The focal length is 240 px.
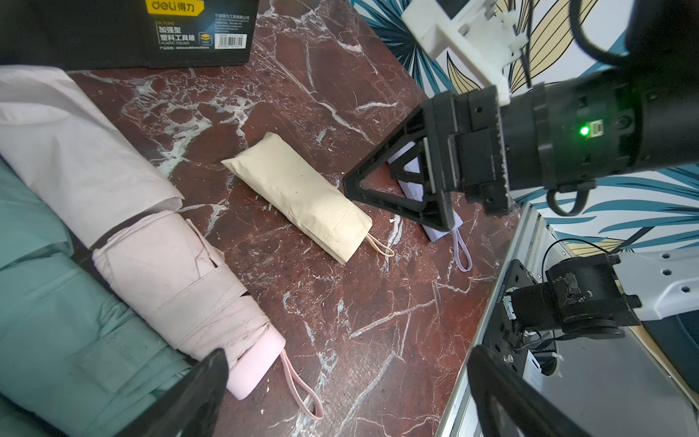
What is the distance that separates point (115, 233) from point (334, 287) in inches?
8.04

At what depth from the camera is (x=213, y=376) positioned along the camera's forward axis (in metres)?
0.084

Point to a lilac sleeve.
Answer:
(413, 190)

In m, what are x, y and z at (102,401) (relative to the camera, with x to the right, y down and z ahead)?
(-0.150, 0.104, 0.148)

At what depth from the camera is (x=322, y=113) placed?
15.92 inches

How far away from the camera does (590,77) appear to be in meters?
0.135

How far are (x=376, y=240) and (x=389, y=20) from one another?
574 millimetres

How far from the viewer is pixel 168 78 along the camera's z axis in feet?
0.992

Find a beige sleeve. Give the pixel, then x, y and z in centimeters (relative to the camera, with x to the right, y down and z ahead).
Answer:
[298,193], at (-5.6, -2.5, 27.2)

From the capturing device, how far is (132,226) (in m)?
0.192

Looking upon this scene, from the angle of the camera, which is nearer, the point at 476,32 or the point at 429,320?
the point at 476,32

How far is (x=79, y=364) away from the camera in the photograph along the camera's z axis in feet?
0.488

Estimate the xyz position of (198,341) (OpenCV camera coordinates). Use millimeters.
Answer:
(-115, 89, 186)

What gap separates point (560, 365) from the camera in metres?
0.414

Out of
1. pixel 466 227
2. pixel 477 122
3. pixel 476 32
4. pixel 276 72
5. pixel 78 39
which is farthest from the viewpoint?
pixel 466 227

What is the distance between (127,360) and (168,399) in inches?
5.51

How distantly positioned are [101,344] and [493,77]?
298 mm

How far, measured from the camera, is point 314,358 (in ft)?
0.821

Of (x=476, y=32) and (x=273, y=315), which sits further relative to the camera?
(x=273, y=315)
